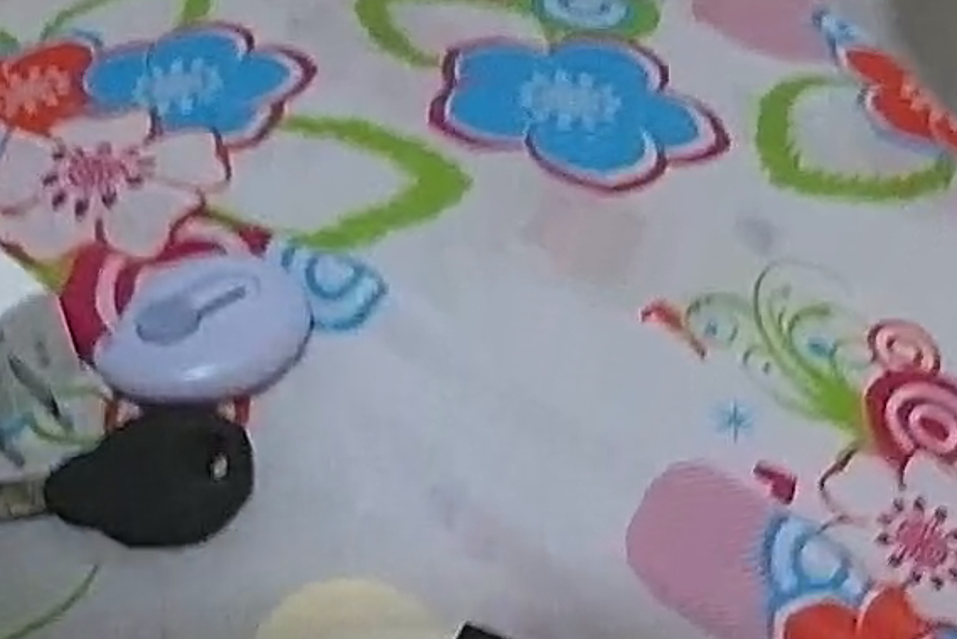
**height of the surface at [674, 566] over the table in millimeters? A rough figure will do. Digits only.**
0

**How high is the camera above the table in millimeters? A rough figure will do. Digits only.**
147

